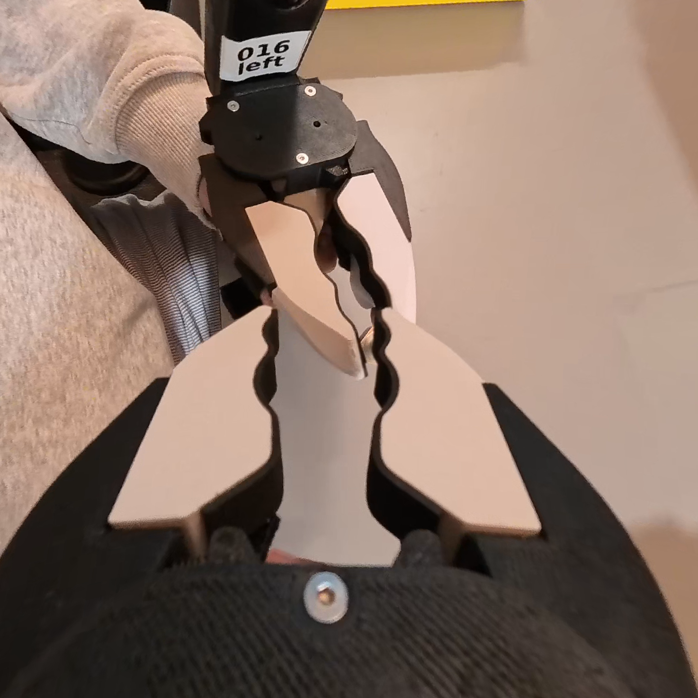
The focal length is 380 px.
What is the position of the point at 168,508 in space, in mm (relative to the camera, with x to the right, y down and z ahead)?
(-31, 27, 64)

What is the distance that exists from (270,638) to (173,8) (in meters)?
0.491

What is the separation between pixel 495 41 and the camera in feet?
1.250

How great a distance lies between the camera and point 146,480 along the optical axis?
6.8cm

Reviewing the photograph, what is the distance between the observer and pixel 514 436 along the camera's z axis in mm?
84

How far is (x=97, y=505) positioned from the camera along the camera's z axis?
2.51 inches

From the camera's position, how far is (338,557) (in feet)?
0.854

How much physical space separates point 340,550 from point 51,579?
233mm

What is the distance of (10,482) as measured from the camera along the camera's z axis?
7.91 inches

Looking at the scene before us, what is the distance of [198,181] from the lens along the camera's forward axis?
23.5 centimetres

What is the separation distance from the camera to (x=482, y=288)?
0.320 metres

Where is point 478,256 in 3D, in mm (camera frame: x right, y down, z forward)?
(107, -79, 326)

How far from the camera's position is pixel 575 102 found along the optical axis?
14.94 inches

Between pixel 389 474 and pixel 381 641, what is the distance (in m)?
0.028

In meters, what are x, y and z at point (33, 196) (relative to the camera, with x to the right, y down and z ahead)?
(-0.210, -0.101, 0.237)

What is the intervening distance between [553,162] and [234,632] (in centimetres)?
42.6
